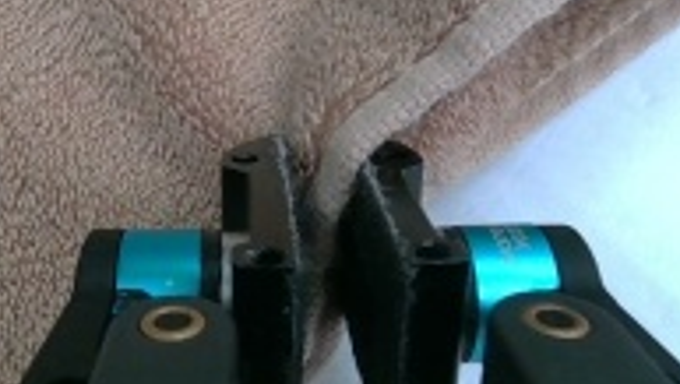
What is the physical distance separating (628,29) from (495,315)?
64mm

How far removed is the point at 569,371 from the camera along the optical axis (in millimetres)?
67

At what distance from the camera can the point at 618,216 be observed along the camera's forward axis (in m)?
0.13

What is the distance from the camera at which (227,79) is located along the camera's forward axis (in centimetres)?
12.0

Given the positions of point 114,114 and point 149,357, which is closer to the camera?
point 149,357

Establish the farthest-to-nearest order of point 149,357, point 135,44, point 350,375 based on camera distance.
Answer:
point 135,44 → point 350,375 → point 149,357

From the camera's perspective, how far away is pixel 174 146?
11.7 centimetres

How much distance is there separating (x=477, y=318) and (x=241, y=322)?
0.02m

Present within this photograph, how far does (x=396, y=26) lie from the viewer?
106 millimetres

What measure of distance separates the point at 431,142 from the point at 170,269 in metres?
0.05

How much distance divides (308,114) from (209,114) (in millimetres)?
18

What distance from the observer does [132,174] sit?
116mm

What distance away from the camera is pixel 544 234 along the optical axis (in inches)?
3.41

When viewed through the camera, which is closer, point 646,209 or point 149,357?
point 149,357

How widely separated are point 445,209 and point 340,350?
0.03 meters

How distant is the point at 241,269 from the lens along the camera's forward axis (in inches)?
3.03

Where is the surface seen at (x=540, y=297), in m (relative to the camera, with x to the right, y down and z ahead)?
(0.019, 0.010, 0.077)

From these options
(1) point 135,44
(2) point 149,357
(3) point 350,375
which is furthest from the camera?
(1) point 135,44

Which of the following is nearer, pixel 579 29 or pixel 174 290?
pixel 174 290

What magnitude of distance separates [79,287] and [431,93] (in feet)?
0.16

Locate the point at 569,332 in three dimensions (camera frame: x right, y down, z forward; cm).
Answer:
(2.0, 1.3, 7.2)

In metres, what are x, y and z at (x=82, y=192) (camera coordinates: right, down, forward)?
(-0.040, 0.000, 0.116)

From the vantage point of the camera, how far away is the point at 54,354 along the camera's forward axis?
7.1 centimetres
